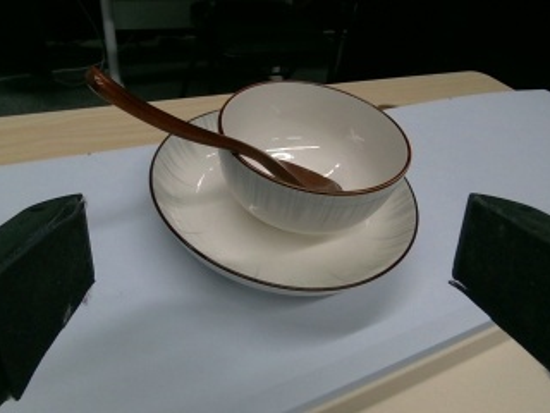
Given the surface at [378, 243] and the surface at [16, 331], return the one farther from the camera. The surface at [378, 243].
As seen in the photo, which lies farther from the camera: the surface at [286, 250] or the surface at [382, 197]? The surface at [286, 250].
how far away is the surface at [35, 197] from the camera in this shot
Use centimetres. 24.1 cm.
So how far away from us is the surface at [413, 357] in this picture in centimetres? 19.8 cm.
How far back from the lens is the surface at [406, 193] in centimetres? 26.3 cm.
The surface at [382, 197] to the surface at [378, 243], how far in centimetres? 5.1 cm.
Taking depth into account, what's the distance between the surface at [16, 331] and the surface at [413, 357] in centimetres? 18.9 cm.
